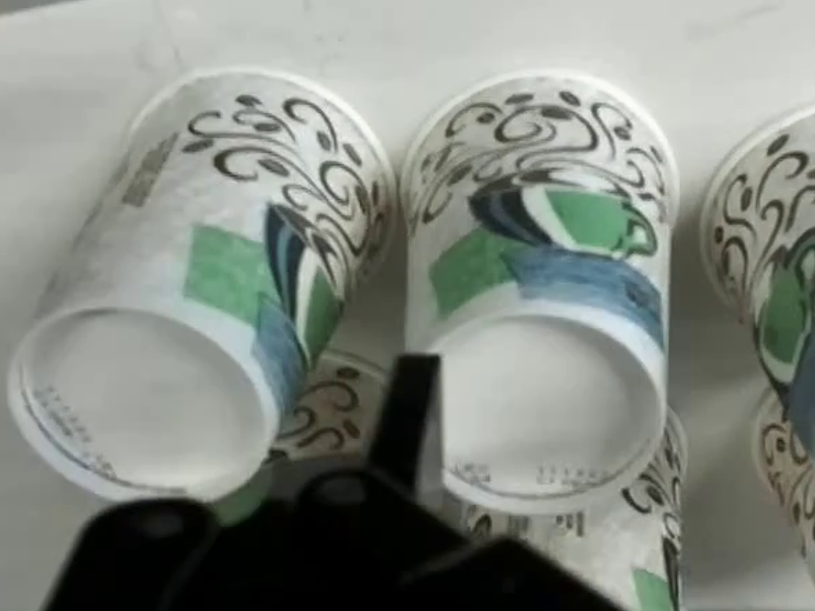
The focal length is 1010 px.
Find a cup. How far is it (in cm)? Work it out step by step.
Pixel: (542, 186)
Endpoints: (407, 298), (666, 288)
Size in pixels = sqrt((666 - 407)^2 + (298 - 288)^2) = 259 px
Physical size ≈ 6.3 cm
Depth = focal length * physical size / size in pixels = 1010 * 6.3 / 259 = 24.6 cm
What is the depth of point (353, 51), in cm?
29.9
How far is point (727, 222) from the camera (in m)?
0.31
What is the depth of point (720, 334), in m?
0.35
